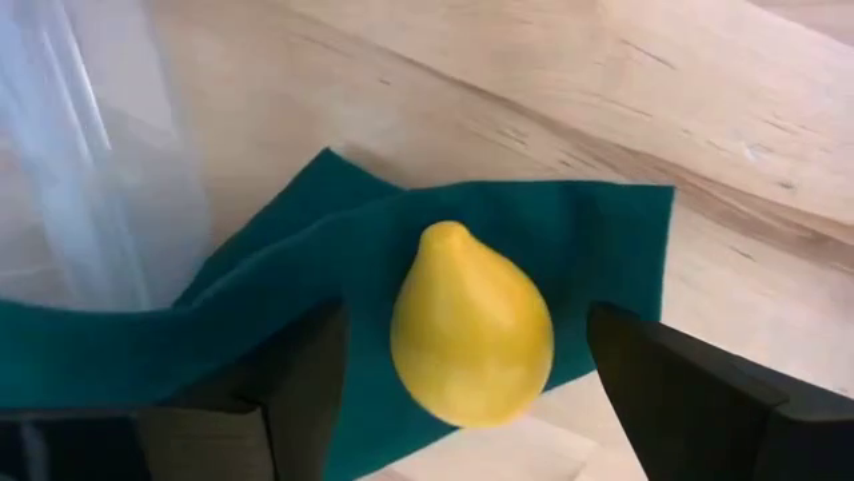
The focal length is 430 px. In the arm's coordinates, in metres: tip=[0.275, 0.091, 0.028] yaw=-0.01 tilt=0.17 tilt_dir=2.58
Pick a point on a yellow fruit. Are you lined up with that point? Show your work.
Yellow fruit: at (473, 338)
Where the gripper would land: (468, 319)
Offset right in the image ≈ 0.002 m
Offset up in the image ≈ -0.004 m
Image right, in the arm's axes = (cos(yaw), sin(yaw)) = (cos(-0.01), sin(-0.01)) = (1.000, -0.010)
Image up, in the arm's axes = (-sin(yaw), cos(yaw)) = (0.010, 1.000)
Move = offset right × image right + offset up × image up = 0.002 × (1.000, -0.010) + (-0.004) × (0.010, 1.000) = (0.002, -0.004) m
New position = tip + move = (0.275, 0.091) + (0.002, -0.004) = (0.277, 0.087) m
Distance to move = √(0.002² + (-0.004)²) = 0.004 m
Lined up (within 0.02 m)? 0.004 < 0.02, so yes
